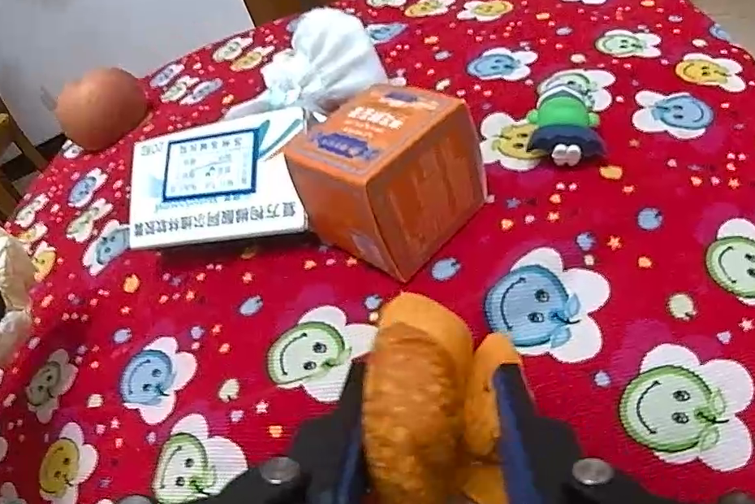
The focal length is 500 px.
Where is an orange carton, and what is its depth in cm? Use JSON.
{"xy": [387, 177], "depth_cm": 14.3}
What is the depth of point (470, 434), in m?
0.11
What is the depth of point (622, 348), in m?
0.13
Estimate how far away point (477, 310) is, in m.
0.15
